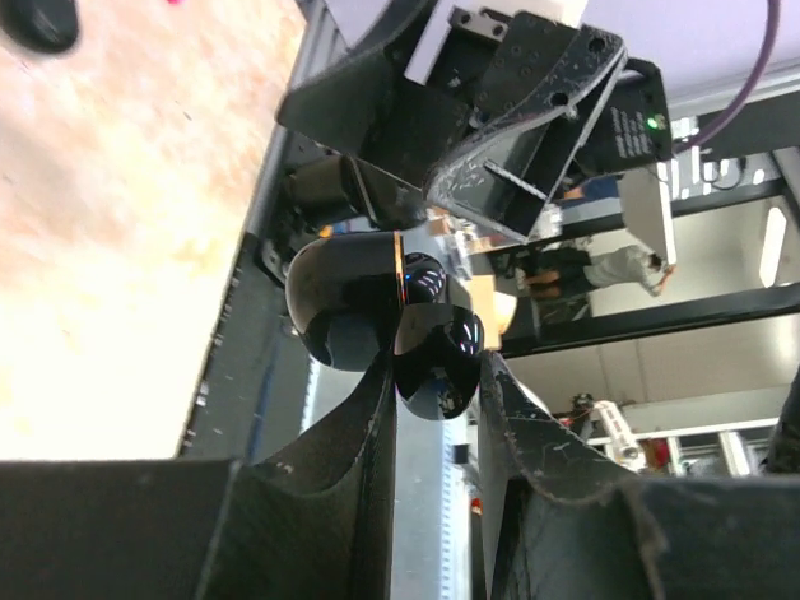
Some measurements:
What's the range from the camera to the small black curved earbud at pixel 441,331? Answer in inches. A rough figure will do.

Somewhere near 5 in.

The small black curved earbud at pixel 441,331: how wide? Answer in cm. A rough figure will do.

That'd be about 2 cm.

